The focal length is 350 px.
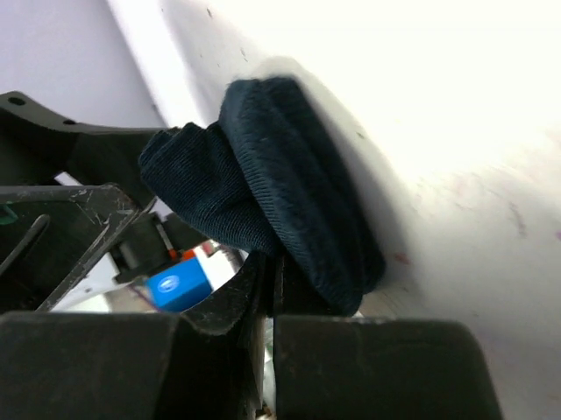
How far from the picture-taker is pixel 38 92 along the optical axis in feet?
1.820

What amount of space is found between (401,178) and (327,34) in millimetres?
31

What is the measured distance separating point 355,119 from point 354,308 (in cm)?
4.7

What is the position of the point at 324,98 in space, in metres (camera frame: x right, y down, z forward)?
(0.008, -0.024, 0.076)

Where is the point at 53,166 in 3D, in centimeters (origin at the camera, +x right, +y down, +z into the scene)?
(-13.7, -2.4, 19.9)

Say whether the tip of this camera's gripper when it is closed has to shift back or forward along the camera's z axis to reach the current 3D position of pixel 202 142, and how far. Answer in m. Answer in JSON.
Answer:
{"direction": "back", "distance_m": 0.035}

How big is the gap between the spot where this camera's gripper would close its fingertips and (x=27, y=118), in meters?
0.157

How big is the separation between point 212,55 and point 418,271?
0.378ft

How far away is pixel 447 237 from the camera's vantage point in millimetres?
61

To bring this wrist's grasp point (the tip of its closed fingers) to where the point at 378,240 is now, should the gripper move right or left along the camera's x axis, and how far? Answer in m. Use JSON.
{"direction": "right", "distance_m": 0.028}

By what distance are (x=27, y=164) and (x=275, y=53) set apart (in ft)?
0.577

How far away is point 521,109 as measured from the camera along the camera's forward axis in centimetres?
3.8

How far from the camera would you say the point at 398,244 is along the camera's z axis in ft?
0.257

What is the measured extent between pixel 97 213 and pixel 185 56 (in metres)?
0.106

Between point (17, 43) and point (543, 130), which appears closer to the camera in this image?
point (543, 130)

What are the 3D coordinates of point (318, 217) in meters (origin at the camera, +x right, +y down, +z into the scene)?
(0.007, 0.002, 0.084)

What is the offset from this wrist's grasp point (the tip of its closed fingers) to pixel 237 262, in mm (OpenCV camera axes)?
(-63, 56, 328)

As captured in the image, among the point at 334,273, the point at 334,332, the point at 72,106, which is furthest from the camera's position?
the point at 72,106

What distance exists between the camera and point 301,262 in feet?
0.284

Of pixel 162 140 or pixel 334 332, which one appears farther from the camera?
pixel 162 140

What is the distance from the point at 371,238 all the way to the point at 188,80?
171mm

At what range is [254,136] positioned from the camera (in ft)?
0.285

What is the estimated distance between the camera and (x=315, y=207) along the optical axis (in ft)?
0.276

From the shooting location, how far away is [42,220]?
13.0cm

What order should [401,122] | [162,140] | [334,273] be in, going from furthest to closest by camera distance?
[162,140] > [334,273] > [401,122]

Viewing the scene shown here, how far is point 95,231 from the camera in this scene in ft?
0.427

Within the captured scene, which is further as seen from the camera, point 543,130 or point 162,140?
point 162,140
